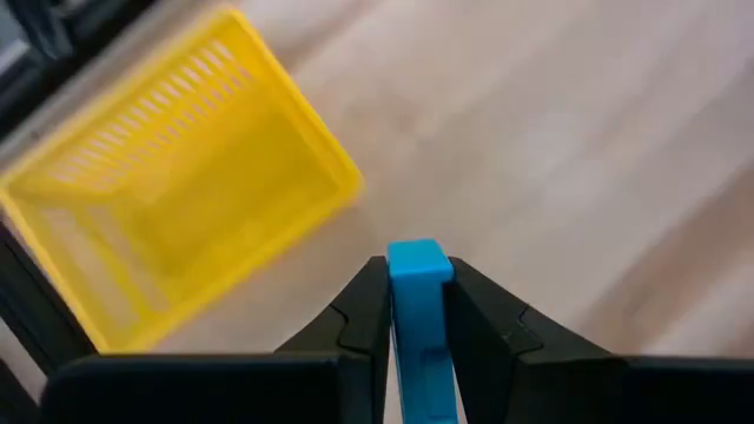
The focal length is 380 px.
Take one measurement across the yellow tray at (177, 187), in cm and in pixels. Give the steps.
Physical size: about 15.5 cm
Edge pixels: (48, 276), (299, 91)
Size in the image = sqrt((299 - 48)^2 + (276 - 91)^2) = 312 px
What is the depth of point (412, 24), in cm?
23.7
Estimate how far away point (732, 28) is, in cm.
22.9
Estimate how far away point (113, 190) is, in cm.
23.5
